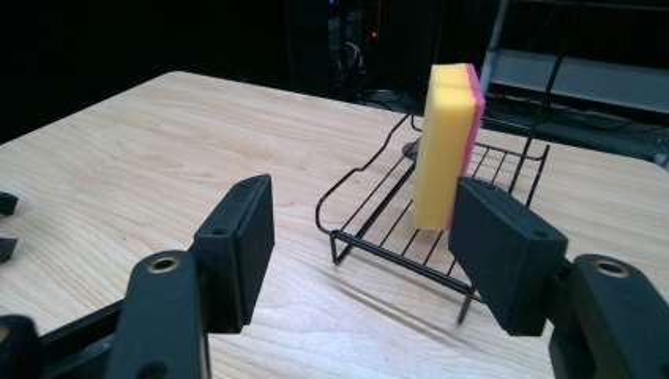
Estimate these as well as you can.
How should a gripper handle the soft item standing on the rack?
Grip it gently by its sides so it isn't squashed, and lift it straight up off the rack.
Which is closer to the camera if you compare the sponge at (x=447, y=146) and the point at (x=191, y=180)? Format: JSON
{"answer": "sponge at (x=447, y=146)"}
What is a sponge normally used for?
Wiping and cleaning surfaces or dishes
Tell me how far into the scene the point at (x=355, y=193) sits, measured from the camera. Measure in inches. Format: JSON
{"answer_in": 14.4}
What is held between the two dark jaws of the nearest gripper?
Nothing, the jaws are open
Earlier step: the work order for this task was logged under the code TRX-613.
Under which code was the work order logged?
TRX-613
